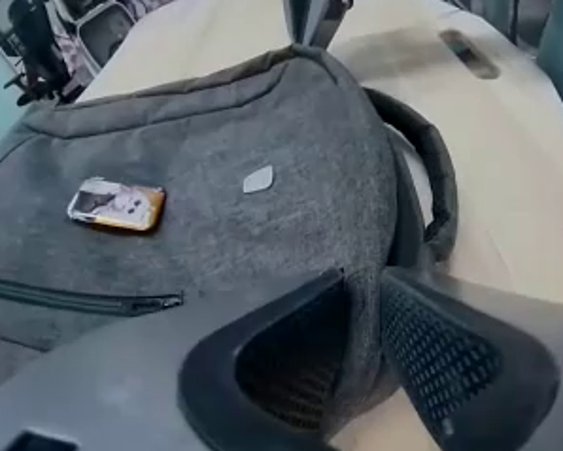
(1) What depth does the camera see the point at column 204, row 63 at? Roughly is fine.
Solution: 0.41 m
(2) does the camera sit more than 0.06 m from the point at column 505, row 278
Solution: yep
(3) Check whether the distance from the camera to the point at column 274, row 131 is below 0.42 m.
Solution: yep
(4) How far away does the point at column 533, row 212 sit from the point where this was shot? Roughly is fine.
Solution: 0.15 m
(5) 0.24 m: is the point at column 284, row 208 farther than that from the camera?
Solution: nope
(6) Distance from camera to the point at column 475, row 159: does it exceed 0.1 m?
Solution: yep
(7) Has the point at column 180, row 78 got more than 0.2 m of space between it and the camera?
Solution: yep
